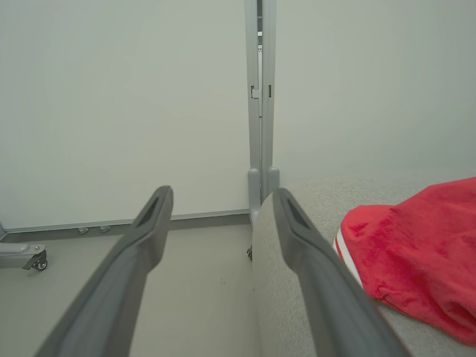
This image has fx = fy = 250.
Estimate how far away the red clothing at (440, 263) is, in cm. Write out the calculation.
Real size ~ 13.8 cm
Endpoints: (440, 184), (440, 328)
Size in pixels = 328 - 184 = 144 px
Distance from the camera = focal length * real size / size in pixels = 250 * 13.8 / 144 = 24.0 cm
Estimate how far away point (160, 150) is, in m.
0.81
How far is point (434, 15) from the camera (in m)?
0.66
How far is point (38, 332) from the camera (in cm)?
63.1
